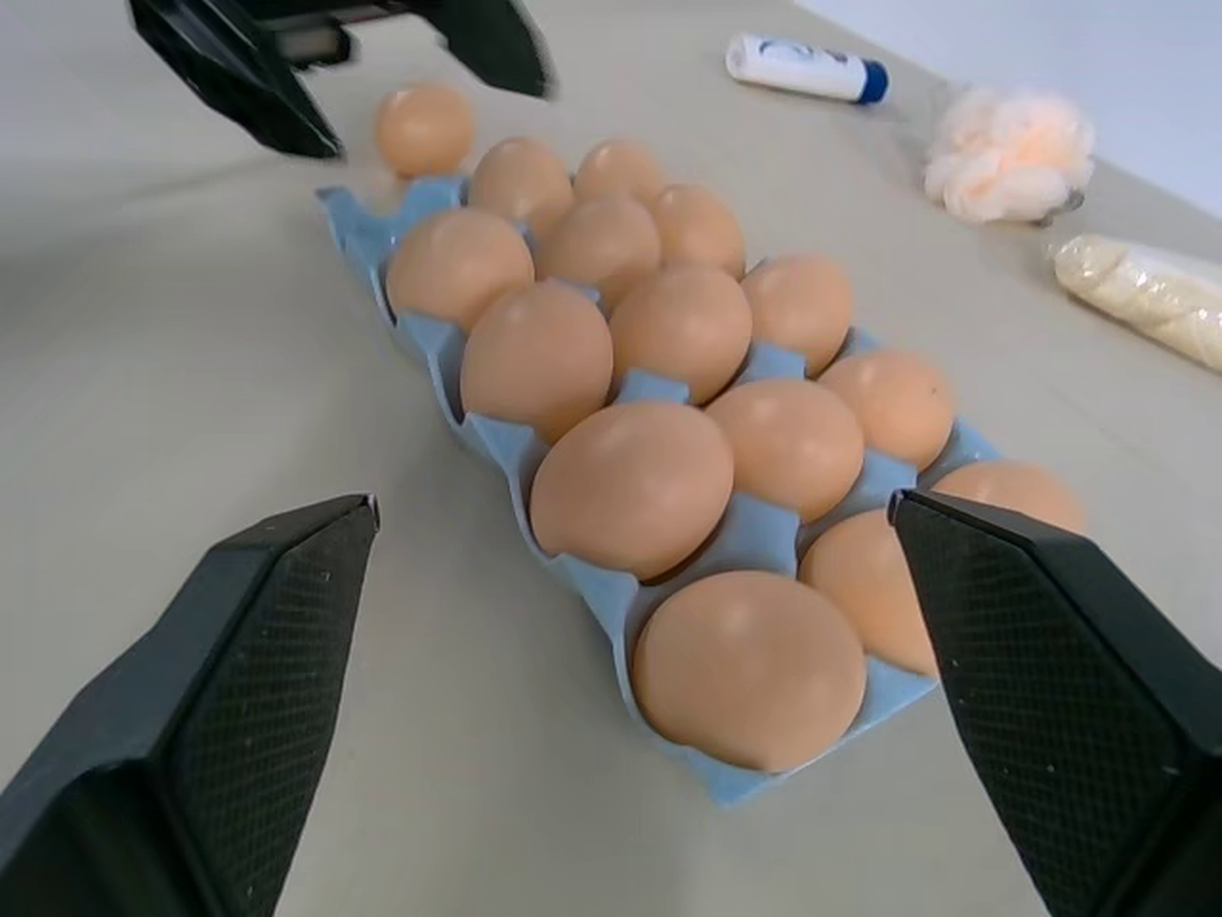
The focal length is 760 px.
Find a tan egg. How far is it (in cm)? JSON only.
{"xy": [749, 663], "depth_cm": 15.3}
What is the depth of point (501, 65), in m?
0.250
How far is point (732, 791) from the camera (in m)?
0.153
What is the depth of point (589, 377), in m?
0.205
